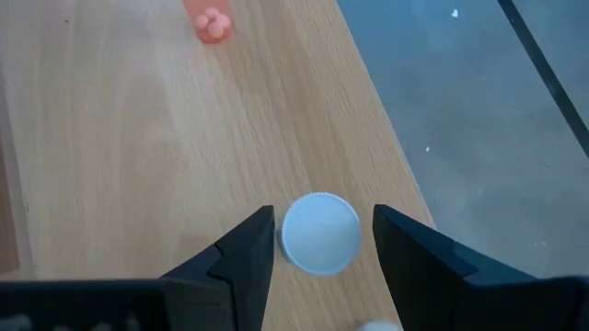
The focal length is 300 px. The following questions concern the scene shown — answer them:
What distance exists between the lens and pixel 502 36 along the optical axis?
1.391m

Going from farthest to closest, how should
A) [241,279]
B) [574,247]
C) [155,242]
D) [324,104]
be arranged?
[574,247] > [324,104] > [155,242] > [241,279]

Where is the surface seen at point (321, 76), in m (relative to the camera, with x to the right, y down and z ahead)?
(0.012, -0.052, 0.173)

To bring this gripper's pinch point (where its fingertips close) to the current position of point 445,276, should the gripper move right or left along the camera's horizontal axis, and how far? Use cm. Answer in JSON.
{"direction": "right", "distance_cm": 2.0}

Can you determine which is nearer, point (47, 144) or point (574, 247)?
point (47, 144)

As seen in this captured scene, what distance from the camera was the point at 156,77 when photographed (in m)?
0.165

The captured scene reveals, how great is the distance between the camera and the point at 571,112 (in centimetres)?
133.4

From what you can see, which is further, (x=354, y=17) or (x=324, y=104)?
(x=354, y=17)

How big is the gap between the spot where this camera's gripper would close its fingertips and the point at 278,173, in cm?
5.6

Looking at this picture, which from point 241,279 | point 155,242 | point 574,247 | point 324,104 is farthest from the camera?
point 574,247

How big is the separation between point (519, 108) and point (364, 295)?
1.531 meters

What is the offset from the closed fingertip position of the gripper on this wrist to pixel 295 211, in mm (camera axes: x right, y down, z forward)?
(-12, -3, -7)

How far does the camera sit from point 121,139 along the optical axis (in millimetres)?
156

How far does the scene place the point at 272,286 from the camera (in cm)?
14.6

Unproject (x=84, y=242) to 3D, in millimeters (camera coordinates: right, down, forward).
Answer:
(-106, 37, 143)

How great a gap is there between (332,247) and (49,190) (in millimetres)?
146

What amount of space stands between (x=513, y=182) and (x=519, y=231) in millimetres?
199

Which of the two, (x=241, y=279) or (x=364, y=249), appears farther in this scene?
(x=364, y=249)

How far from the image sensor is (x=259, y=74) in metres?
0.170

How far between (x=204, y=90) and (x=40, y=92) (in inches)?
3.42

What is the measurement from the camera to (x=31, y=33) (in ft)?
0.543

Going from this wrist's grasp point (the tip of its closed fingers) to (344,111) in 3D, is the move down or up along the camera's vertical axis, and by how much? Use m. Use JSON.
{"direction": "up", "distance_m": 0.049}

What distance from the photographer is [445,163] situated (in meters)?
1.222

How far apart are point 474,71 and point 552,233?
75.8 centimetres

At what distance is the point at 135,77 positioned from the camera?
0.538ft

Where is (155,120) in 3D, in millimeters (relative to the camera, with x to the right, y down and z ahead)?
(-78, -24, 159)

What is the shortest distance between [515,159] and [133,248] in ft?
4.901
